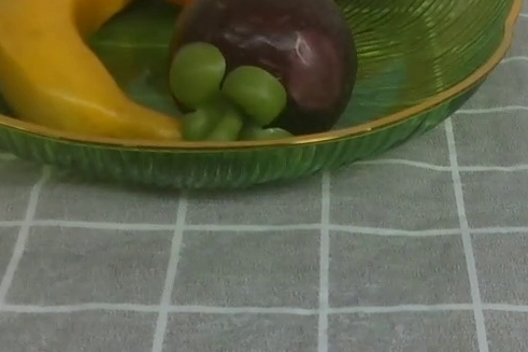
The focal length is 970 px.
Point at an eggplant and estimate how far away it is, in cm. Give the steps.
Pixel: (277, 30)
Opposite edges: (191, 1), (352, 88)
Span in the image = √((352 - 191)² + (88 - 1)²) = 183 px
True span ≈ 6.1 cm
Depth = focal length · true span / span in the image = 970 · 6.1 / 183 = 32.3 cm
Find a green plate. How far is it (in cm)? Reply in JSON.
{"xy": [430, 12], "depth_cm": 41.7}
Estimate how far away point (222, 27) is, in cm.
32.4
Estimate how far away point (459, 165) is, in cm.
36.3
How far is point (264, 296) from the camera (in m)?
0.30
